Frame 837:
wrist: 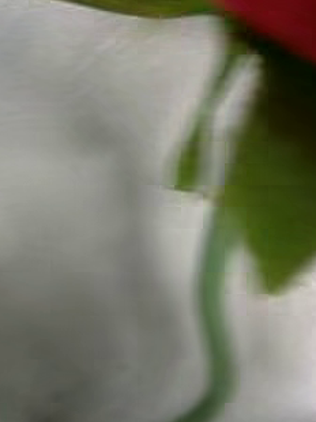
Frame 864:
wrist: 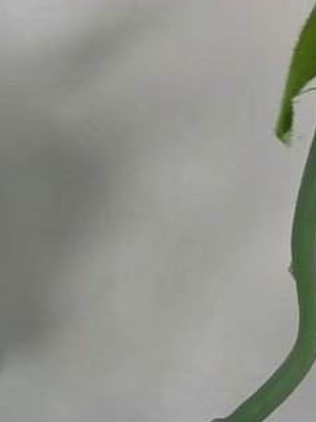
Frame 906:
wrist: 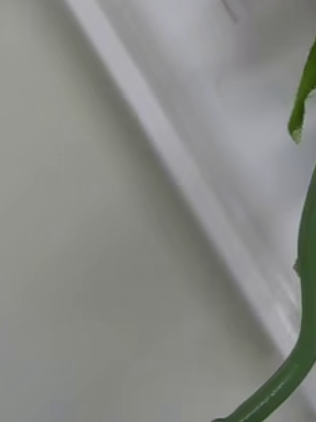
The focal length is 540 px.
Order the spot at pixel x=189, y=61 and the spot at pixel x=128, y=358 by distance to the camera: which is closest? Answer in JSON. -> {"result": "spot at pixel x=189, y=61"}
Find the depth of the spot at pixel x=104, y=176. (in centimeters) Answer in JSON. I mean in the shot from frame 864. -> {"result_cm": 16.5}
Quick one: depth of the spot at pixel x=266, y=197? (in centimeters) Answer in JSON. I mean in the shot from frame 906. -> {"result_cm": 30.0}
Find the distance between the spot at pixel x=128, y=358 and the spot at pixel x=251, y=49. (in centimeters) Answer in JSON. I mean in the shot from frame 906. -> {"result_cm": 20.4}
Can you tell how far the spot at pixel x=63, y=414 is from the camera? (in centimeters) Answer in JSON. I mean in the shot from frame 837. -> {"result_cm": 10.1}
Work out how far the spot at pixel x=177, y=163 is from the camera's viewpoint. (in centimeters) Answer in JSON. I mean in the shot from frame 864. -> {"result_cm": 16.3}
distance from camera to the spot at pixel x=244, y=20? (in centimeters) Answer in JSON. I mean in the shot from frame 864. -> {"result_cm": 14.8}
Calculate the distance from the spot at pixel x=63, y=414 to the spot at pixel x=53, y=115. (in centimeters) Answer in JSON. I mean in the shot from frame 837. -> {"result_cm": 5.5}
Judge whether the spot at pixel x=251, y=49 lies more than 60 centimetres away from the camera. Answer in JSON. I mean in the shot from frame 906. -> {"result": false}
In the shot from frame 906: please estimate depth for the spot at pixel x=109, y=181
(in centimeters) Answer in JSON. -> {"result_cm": 31.8}
